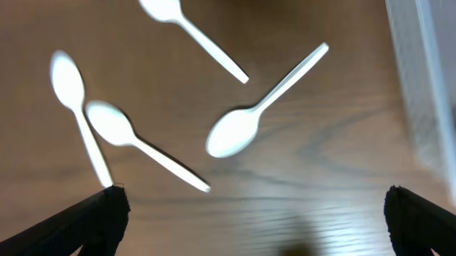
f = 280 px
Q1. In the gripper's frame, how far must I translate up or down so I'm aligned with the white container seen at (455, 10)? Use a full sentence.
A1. In the end effector's frame, the vertical correction needed to align with the white container seen at (455, 10) is 3.7 centimeters up.

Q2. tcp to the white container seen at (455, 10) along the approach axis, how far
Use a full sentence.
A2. The forward distance from the fingertips along the gripper's axis to the white container seen at (455, 10) is 21.8 centimeters.

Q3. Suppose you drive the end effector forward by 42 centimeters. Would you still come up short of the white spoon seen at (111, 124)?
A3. No

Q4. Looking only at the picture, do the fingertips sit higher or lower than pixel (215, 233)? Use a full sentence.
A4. The fingertips are higher in the picture.

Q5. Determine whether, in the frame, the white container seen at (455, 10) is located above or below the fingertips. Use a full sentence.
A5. In the frame, the white container seen at (455, 10) is above the fingertips.

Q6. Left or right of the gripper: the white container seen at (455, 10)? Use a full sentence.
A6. The white container seen at (455, 10) lies to the gripper's right.

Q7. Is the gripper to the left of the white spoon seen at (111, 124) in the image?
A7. No

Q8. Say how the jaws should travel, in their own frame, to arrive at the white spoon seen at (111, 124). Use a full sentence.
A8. Measured from the fingertips in gripper coordinates, the white spoon seen at (111, 124) lies 16.7 centimeters left, 9.1 centimeters down and 20.7 centimeters forward.

